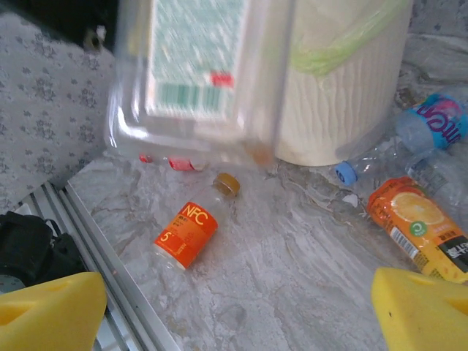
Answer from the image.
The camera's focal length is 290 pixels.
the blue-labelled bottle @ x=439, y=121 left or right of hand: right
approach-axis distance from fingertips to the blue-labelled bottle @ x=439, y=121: 274 millimetres
